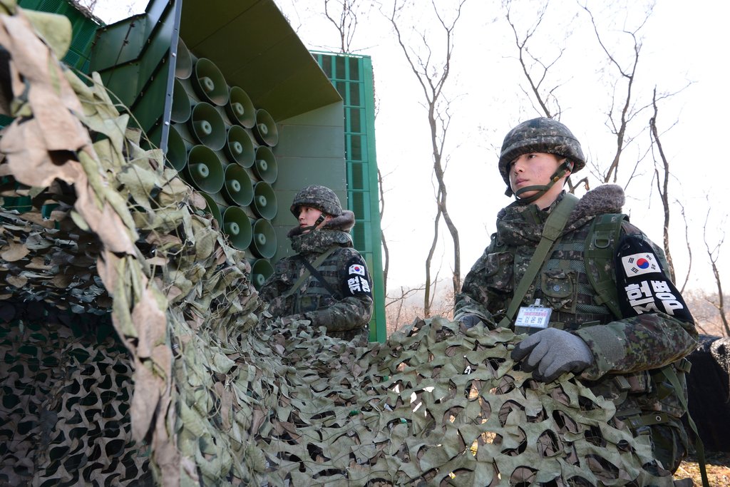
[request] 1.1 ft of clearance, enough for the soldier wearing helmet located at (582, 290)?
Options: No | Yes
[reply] No
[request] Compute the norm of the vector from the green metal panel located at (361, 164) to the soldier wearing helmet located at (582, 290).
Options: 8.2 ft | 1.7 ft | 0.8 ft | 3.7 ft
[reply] 8.2 ft
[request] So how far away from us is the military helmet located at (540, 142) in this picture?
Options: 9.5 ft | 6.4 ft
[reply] 6.4 ft
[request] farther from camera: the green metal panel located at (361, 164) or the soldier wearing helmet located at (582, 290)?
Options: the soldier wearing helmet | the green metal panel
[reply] the green metal panel
